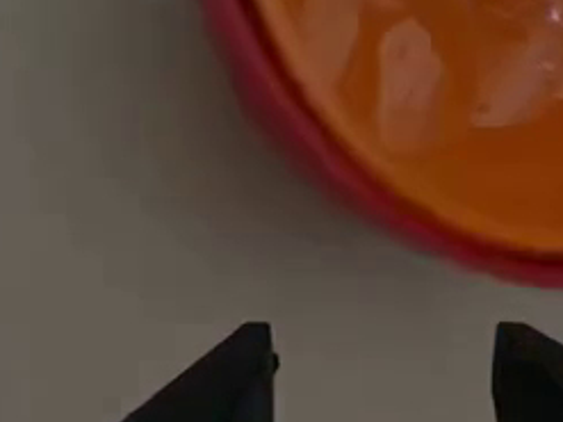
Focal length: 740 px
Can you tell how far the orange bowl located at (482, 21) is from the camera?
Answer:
That's 311 mm.
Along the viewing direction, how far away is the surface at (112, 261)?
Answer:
Around 292 mm.
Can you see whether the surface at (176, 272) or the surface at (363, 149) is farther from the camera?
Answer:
The surface at (176, 272) is further.
